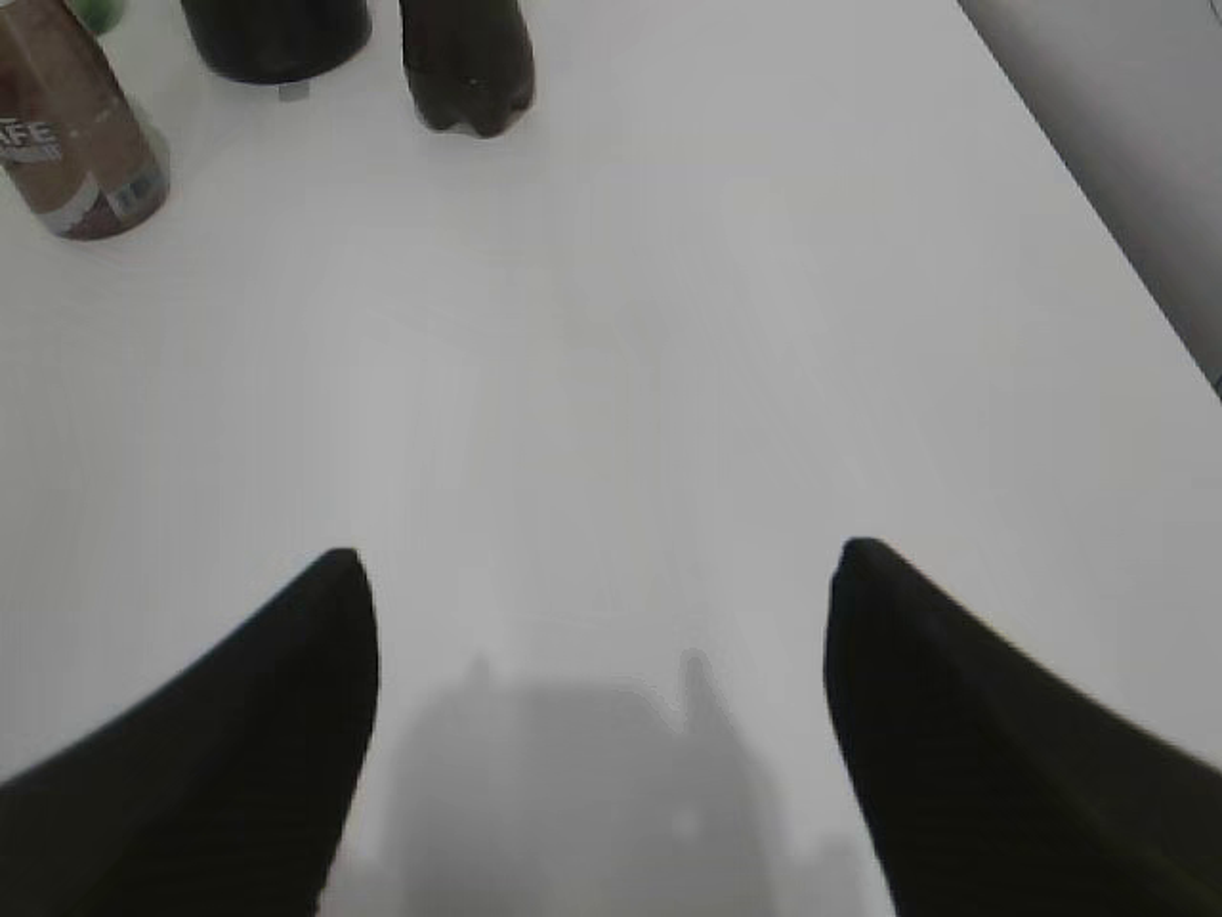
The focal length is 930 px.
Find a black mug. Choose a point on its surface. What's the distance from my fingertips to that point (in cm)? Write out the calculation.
Where the fingertips would meet: at (605, 620), depth ≈ 12.1 cm
Black mug: at (270, 42), depth ≈ 43.4 cm
Forward = object depth - fingertip depth = 43.4 - 12.1 = 31.3 cm
Right of the fingertips ≈ -15.7 cm
Down from the fingertips ≈ -20.0 cm
Straight-line distance = √(forward² + right² + down²) = √(31.3² + (-15.7)² + (-20.0)²) = 40.3 cm
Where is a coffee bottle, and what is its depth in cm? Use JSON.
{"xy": [79, 157], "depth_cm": 35.3}
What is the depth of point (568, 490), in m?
0.317
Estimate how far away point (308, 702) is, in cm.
9.5
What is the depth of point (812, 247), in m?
0.372
